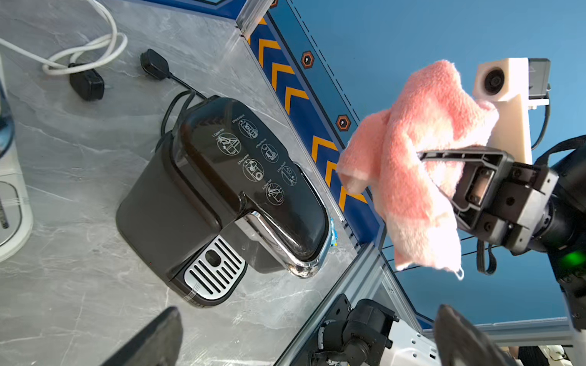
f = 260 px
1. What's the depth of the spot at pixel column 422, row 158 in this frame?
about 19.0 centimetres
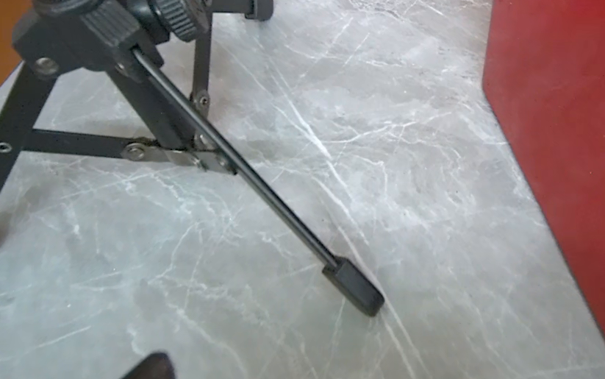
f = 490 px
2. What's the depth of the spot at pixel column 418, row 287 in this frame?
about 17.7 centimetres
